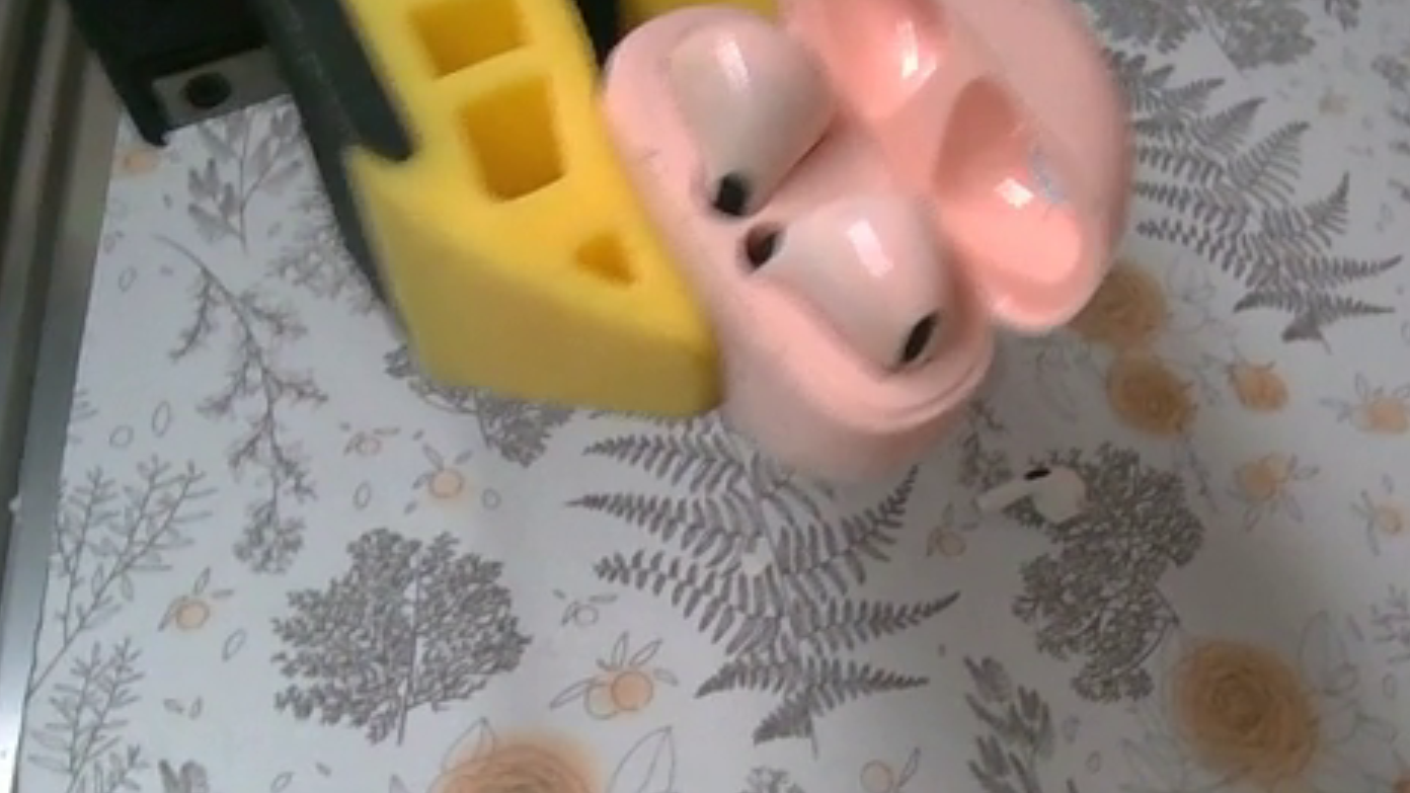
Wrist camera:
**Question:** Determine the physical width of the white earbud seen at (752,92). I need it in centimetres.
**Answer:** 1.3 cm.

